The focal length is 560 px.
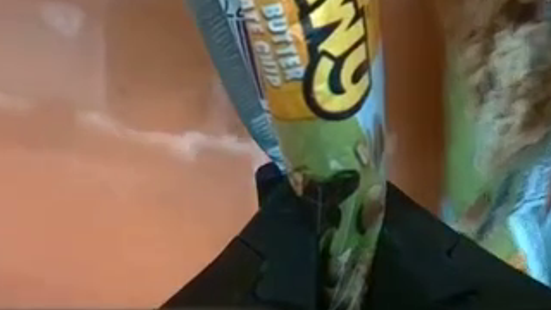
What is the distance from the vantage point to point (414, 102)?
124 millimetres

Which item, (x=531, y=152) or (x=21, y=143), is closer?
(x=531, y=152)

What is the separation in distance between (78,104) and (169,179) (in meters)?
0.028

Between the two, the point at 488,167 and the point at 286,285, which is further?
the point at 488,167

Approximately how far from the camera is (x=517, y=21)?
0.090m

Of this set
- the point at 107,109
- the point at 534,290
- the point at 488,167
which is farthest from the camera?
the point at 107,109

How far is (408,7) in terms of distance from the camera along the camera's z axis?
0.117 metres

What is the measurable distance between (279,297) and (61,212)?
0.100 meters

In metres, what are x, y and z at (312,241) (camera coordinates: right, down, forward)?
(0.005, 0.011, 0.075)

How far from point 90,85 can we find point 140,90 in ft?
0.039

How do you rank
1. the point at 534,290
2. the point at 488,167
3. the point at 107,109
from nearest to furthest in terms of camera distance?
1. the point at 534,290
2. the point at 488,167
3. the point at 107,109

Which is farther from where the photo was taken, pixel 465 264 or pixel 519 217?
pixel 519 217

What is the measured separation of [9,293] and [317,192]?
0.377ft

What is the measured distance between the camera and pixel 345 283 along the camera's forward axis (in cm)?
8.4

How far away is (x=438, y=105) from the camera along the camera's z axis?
0.123 metres

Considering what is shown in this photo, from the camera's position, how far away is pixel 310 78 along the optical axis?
0.227 ft

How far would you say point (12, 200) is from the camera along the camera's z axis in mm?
145

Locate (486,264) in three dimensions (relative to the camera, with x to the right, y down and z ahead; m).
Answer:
(0.026, 0.013, 0.069)

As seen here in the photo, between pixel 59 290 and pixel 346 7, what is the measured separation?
123 millimetres

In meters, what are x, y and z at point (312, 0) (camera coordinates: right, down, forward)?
(0.004, -0.018, 0.065)

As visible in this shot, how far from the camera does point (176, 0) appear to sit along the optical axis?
0.123 m

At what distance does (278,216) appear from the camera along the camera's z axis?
0.083 metres

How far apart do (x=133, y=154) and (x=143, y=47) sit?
27 millimetres
